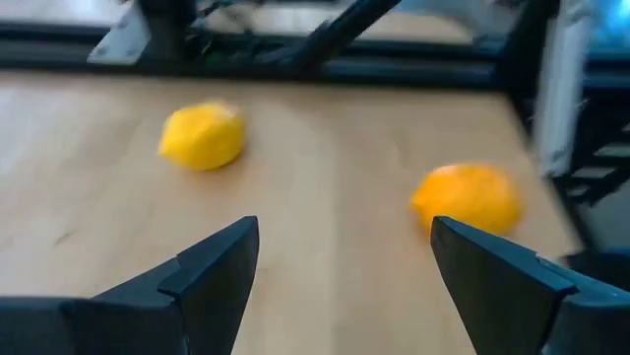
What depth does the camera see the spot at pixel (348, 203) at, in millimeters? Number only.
257
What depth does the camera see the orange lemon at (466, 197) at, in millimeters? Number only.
212
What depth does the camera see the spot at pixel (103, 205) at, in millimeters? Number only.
249
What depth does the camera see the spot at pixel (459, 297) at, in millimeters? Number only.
94
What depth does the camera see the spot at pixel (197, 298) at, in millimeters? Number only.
63
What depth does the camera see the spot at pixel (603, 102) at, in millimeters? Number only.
342
